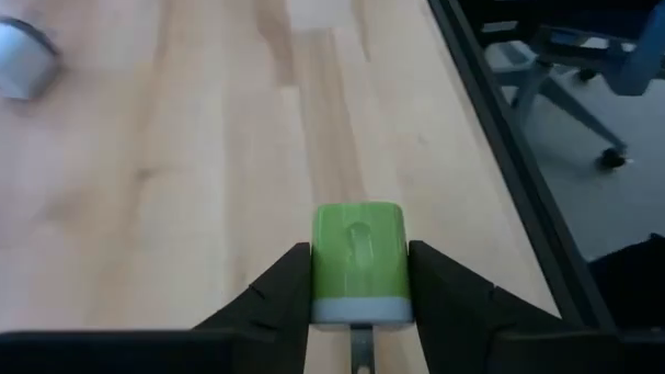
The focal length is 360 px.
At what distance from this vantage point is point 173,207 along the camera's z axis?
17.3 cm

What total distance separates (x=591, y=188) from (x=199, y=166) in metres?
1.34

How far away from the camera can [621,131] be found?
1261 mm

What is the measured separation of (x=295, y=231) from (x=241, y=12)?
16.6cm

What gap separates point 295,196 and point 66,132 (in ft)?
0.45

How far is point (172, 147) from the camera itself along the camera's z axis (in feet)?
0.62

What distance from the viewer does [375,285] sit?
0.302ft

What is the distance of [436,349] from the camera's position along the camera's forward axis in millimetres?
82

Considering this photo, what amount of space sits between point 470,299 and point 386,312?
27 mm

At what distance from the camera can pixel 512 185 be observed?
0.18 metres

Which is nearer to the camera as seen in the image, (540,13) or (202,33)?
(202,33)

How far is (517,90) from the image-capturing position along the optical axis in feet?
4.04

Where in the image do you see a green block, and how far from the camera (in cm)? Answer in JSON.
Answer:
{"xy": [358, 261], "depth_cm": 9.5}

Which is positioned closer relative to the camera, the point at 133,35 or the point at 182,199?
the point at 182,199

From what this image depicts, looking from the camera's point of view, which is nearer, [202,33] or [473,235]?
[473,235]

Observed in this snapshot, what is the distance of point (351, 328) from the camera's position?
94 millimetres

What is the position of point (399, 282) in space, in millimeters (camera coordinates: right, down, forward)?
(18, 25, 93)

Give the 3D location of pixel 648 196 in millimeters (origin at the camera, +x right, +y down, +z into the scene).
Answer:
(1014, 32, 1138)
